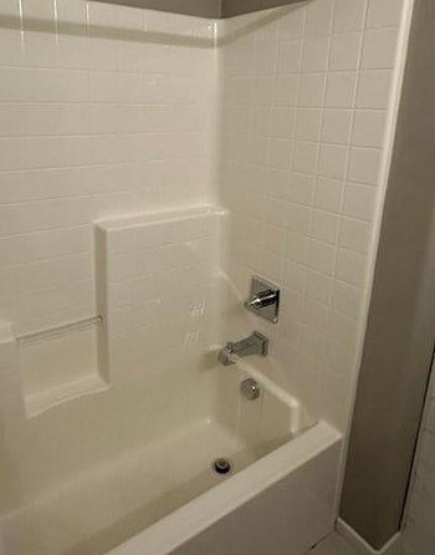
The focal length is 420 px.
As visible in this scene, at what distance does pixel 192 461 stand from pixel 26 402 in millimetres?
664

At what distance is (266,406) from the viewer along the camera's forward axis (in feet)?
5.14

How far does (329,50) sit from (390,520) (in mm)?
1411

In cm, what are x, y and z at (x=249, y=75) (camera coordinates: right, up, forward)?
(10, 68, 132)

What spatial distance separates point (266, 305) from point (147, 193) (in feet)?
1.86

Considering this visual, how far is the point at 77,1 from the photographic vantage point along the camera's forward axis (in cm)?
107

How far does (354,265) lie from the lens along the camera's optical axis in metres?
1.20

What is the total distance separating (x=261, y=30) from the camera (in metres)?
1.25

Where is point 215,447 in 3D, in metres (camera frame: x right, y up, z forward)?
(-0.02, -0.64, 1.74)

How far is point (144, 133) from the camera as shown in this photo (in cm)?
133

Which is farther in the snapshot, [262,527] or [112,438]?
[112,438]

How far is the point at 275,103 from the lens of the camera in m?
1.27

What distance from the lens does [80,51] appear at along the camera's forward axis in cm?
112

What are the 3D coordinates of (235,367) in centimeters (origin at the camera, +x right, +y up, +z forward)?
(6, -33, 168)

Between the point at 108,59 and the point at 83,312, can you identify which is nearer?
the point at 108,59

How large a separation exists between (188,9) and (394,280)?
42.3 inches

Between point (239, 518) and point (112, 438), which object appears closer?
point (239, 518)

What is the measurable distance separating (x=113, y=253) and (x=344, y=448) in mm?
946

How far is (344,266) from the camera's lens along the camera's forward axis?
1225mm

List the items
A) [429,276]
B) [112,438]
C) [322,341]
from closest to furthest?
[429,276] → [322,341] → [112,438]

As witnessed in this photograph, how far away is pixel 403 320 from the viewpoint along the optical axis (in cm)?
116

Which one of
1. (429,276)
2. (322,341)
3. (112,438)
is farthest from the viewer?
(112,438)

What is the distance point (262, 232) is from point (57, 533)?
3.81ft
